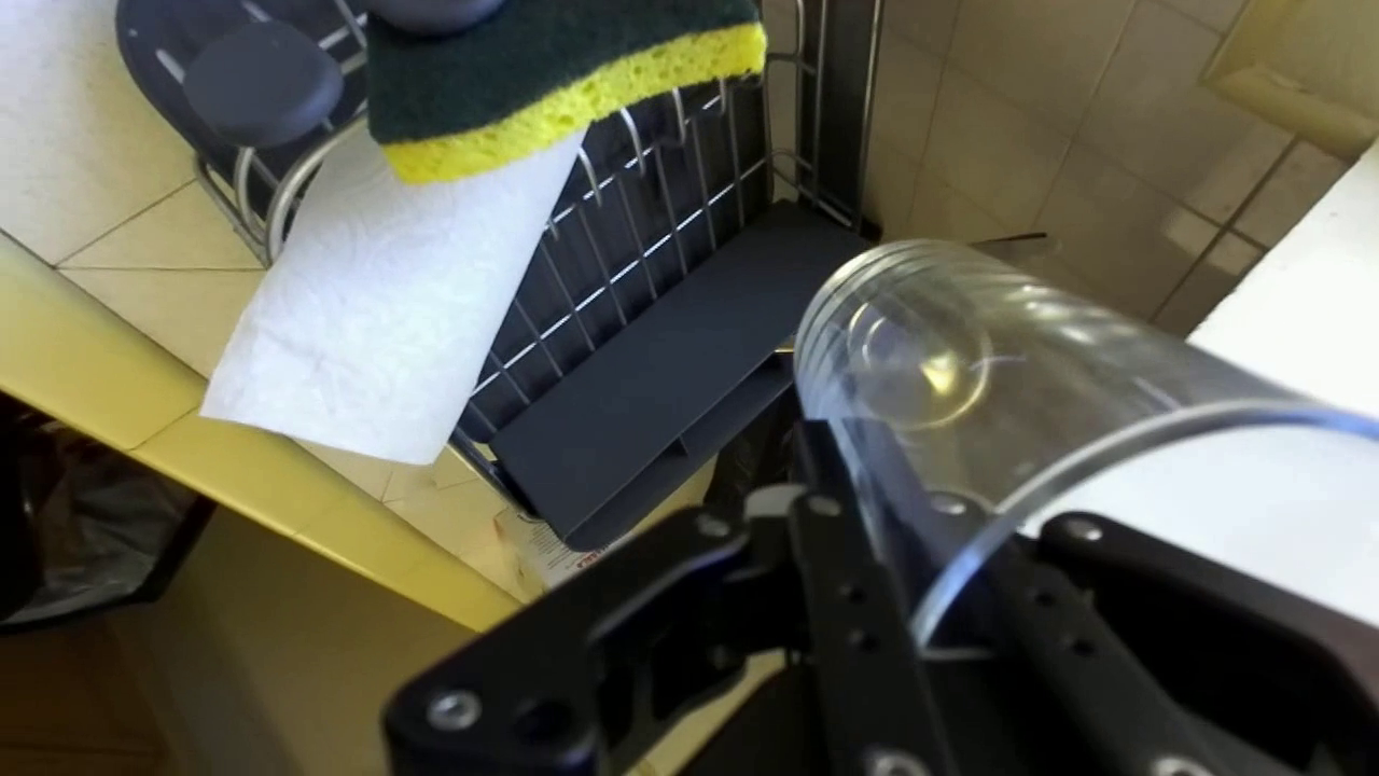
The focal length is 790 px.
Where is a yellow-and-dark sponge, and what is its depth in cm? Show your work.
Position in the image: (481, 93)
Edge pixels: (369, 104), (765, 51)
Size in pixels = √((765 - 369)² + (104 - 51)²) = 400 px
Physical size ≈ 11.4 cm
Distance from the camera = focal length × physical size / size in pixels = 790 × 11.4 / 400 = 22.5 cm
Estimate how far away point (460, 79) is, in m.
0.222
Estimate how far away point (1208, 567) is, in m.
0.110
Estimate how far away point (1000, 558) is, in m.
0.107
